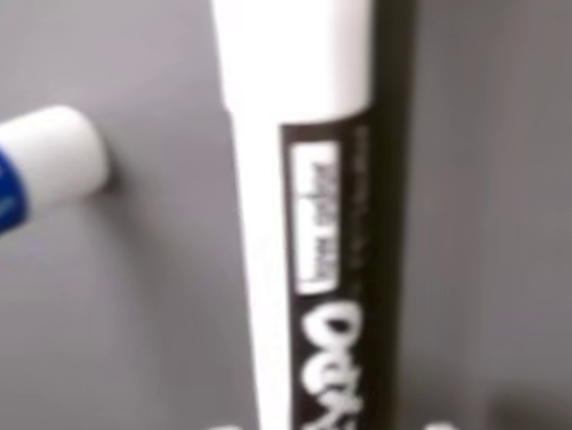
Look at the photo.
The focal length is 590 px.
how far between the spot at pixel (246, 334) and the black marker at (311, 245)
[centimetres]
around 5.0 centimetres

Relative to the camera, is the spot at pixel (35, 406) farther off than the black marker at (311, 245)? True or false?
true

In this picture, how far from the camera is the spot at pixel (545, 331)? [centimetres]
around 7.9 centimetres

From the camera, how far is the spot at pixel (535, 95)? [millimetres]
around 66 millimetres

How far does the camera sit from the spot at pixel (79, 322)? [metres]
around 0.157 metres

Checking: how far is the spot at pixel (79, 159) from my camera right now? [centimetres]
around 11.7 centimetres

